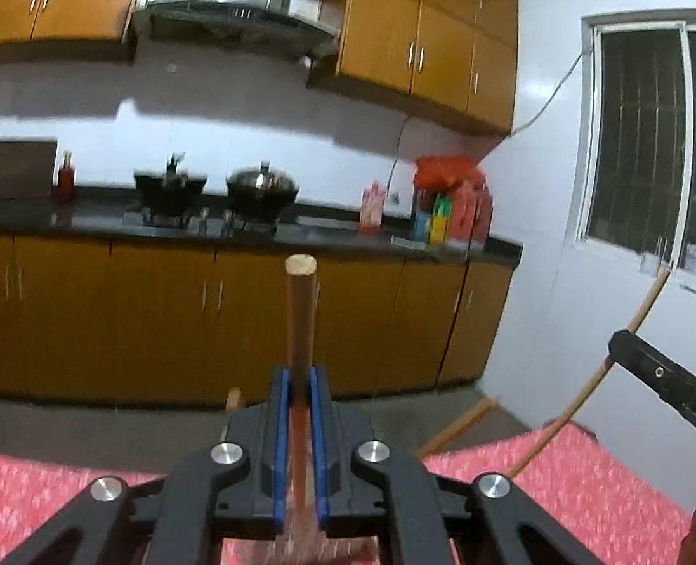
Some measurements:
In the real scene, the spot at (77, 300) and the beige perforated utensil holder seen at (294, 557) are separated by 124 centimetres, point to point.
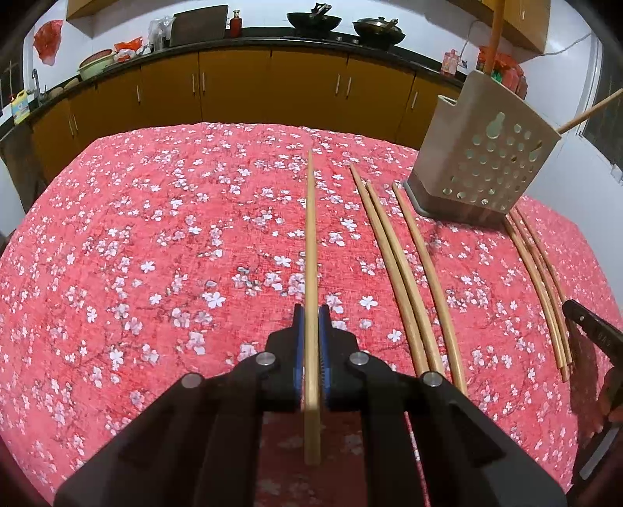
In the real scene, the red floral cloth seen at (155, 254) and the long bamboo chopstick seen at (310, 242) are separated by 11 centimetres, point to point.
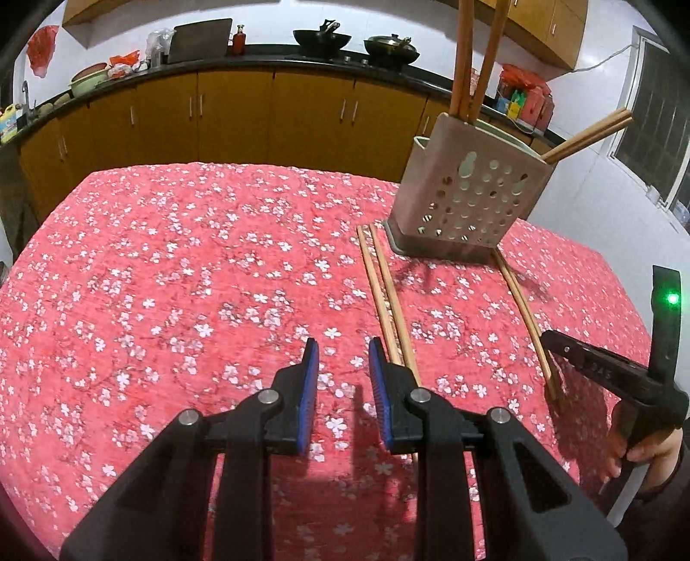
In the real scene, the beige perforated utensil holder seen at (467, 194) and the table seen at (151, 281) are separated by 28 centimetres, point to point.
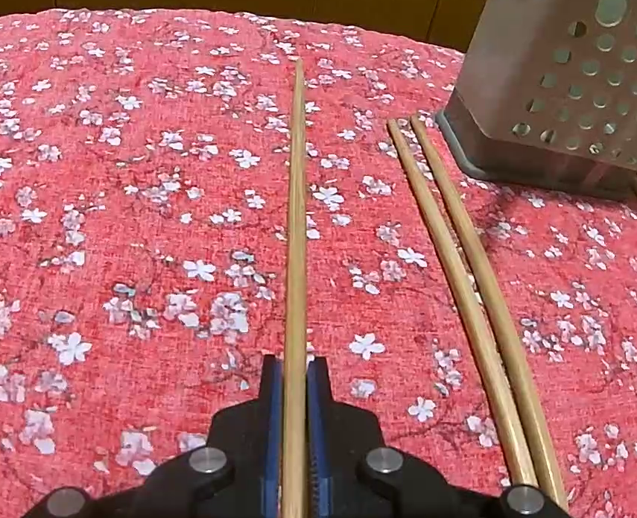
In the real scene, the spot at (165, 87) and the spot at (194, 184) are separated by 8 centimetres, point to point.
